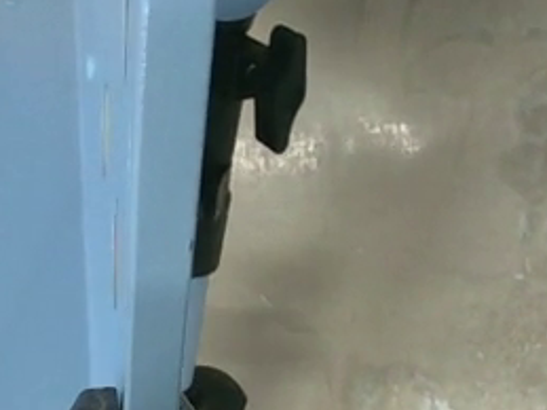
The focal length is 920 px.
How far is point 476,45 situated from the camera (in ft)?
1.197

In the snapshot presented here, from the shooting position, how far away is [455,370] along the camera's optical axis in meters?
0.383

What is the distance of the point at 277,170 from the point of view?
415 mm

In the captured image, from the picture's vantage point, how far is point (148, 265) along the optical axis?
8.6 cm

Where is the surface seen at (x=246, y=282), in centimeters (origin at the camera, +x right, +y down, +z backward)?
(-1.4, 3.6, -43.1)

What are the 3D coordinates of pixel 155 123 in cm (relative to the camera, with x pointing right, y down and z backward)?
(-1.1, -0.7, -8.1)

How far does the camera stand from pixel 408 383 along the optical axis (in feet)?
1.292

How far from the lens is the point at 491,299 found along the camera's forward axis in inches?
14.65

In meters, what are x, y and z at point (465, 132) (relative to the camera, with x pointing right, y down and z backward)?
(0.072, -0.027, -0.370)

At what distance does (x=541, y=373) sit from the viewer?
0.365 meters

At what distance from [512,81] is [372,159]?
63mm

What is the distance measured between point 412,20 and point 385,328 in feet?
0.414

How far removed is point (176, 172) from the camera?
8.3 cm

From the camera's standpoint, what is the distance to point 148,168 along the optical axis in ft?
0.270
